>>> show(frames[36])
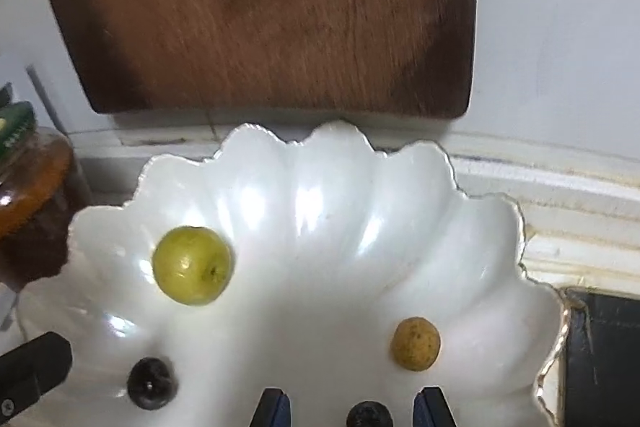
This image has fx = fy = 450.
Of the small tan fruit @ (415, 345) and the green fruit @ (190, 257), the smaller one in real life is the small tan fruit.
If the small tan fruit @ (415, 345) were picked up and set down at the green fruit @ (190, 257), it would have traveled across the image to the left.
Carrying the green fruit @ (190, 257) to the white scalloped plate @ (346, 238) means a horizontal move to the right in the frame.
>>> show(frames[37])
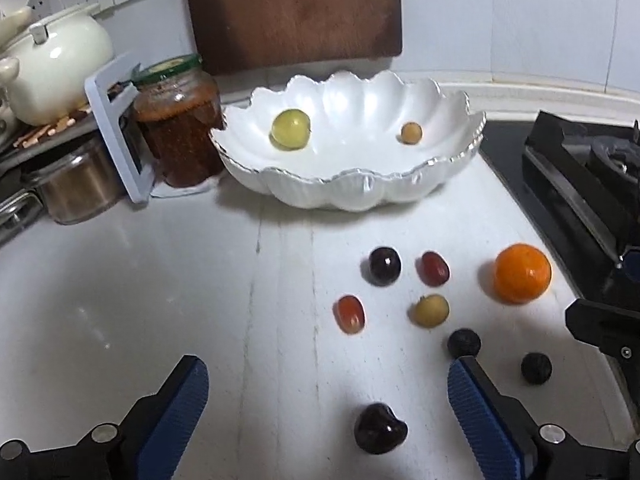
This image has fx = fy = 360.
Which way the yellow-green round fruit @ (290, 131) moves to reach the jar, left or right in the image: left.
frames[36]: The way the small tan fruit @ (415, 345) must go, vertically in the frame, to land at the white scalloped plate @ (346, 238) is up.
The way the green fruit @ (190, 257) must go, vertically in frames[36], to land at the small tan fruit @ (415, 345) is down.
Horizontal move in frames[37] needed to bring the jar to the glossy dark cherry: right.
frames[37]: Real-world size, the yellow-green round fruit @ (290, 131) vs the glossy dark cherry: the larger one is the yellow-green round fruit.
